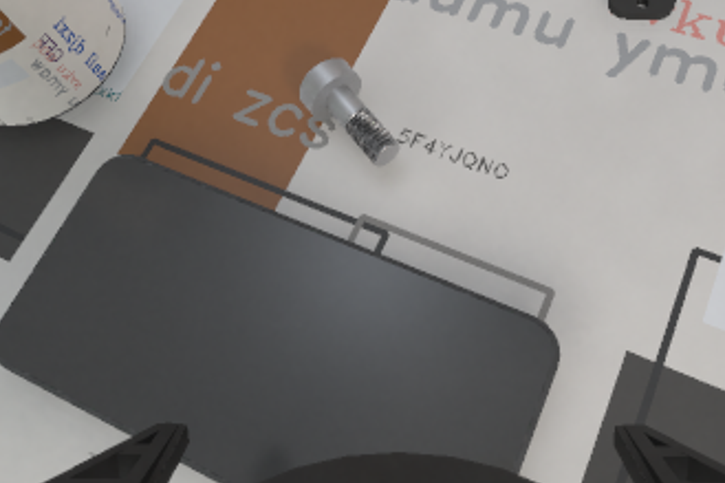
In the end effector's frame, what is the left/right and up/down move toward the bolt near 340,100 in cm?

1.8 cm left and 5.9 cm up

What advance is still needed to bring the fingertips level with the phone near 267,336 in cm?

Roughly 4.9 cm

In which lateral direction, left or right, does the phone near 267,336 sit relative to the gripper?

Left

